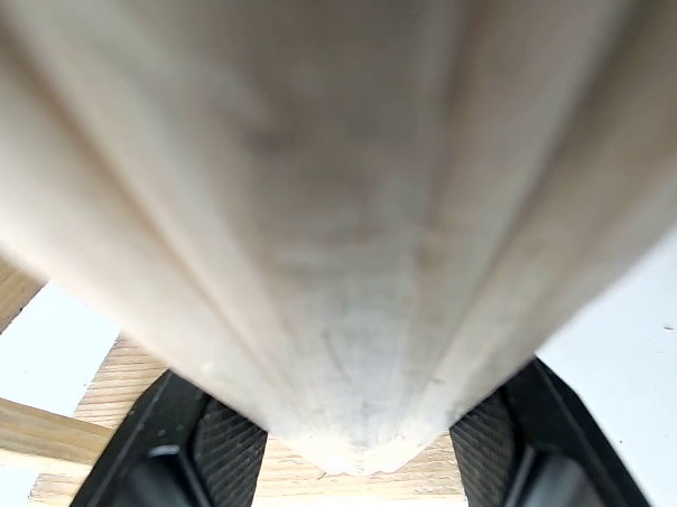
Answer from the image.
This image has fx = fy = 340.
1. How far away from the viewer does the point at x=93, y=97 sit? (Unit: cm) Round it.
around 4 centimetres
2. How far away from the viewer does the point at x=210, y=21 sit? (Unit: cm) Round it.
around 3 centimetres
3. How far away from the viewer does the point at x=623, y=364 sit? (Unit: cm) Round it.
around 21 centimetres
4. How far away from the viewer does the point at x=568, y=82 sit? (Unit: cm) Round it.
around 4 centimetres
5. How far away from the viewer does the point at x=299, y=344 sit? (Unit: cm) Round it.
around 5 centimetres
